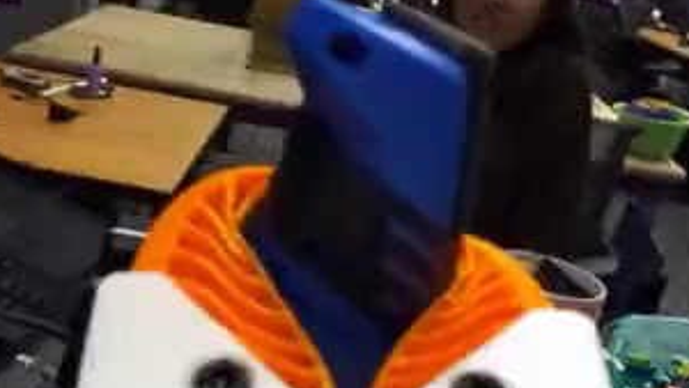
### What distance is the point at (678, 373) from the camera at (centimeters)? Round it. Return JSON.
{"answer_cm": 93}

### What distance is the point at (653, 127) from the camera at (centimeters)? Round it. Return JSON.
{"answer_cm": 245}

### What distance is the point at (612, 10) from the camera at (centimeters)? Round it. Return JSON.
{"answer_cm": 542}

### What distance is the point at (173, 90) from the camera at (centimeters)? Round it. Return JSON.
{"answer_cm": 217}

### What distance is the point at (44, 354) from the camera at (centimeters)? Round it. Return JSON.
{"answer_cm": 39}

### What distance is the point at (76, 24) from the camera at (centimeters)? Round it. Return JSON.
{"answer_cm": 260}

